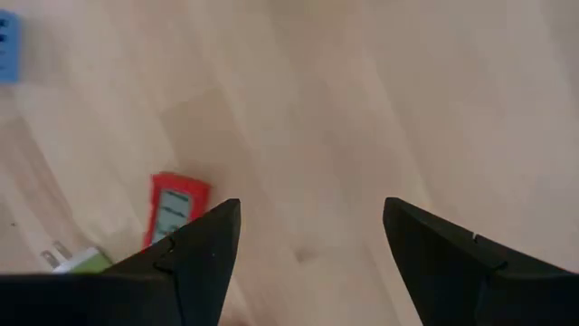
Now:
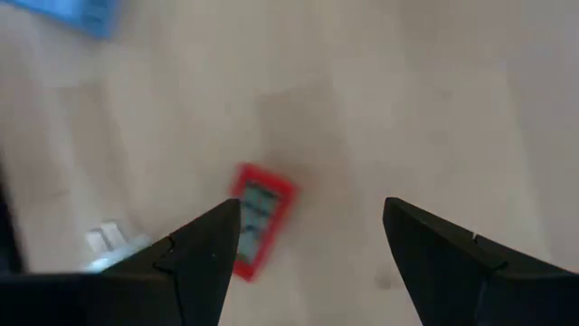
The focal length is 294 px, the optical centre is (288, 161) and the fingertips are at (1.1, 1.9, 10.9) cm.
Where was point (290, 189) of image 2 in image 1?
[202, 189]
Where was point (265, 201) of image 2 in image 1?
[181, 204]
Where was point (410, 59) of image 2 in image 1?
[287, 61]
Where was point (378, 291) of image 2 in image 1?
[297, 263]
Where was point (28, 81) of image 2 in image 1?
out of view
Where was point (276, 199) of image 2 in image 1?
[190, 201]
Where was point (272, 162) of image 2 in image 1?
[183, 169]
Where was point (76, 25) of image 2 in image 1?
out of view
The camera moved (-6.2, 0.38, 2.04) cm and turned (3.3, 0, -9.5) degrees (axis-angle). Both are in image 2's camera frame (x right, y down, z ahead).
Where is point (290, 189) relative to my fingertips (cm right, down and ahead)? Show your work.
Same point in image 1: (202, 189)
Lens distortion: small
With the camera's turn undone = (202, 189) rotated by (-3.3, 0, 9.5) degrees = (197, 191)
Disparity in x = 197 - 290 = -93 px
Pixels from centre = 197 - 288 = -91 px
Depth = (focal length · move right - pixels from centre · move ahead) / disparity = (294 · (-6.2) - (-91) · 2.04) / (-93) = (-1822.8 - (-185.64)) / (-93) = -1637.16 / (-93) = 17.6 cm
Right of the camera = (x - centre x) · depth / focal length = (290 - 288) · 17.6 / 294 = 0.1 cm
Down from the camera = (y - centre y) · depth / focal length = (189 - 161) · 17.6 / 294 = 1.7 cm
From the fingertips = (right, down, depth) - fingertips = (0.1, 1.7, 17.6) - (1.1, 1.9, 10.9) = (-1.0, -0.2, 6.7) cm
Is that point where the fingertips would close? no
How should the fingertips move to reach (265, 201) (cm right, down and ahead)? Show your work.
Same point in image 1: (181, 204)
Lens distortion: small
With the camera's turn undone = (181, 204) rotated by (-3.3, 0, 9.5) degrees = (173, 203)
Disparity in x = 173 - 265 = -92 px
Pixels from centre = 173 - 288 = -115 px
Depth = (focal length · move right - pixels from centre · move ahead) / disparity = (294 · (-6.2) - (-115) · 2.04) / (-92) = (-1822.8 - (-234.6)) / (-92) = -1588.2 / (-92) = 17.3 cm
Right of the camera = (x - centre x) · depth / focal length = (265 - 288) · 17.3 / 294 = -1.4 cm
Down from the camera = (y - centre y) · depth / focal length = (201 - 161) · 17.3 / 294 = 2.4 cm
From the fingertips = (right, down, depth) - fingertips = (-1.4, 2.4, 17.3) - (1.1, 1.9, 10.9) = (-2.5, 0.5, 6.4) cm
Is that point where the fingertips would close? no
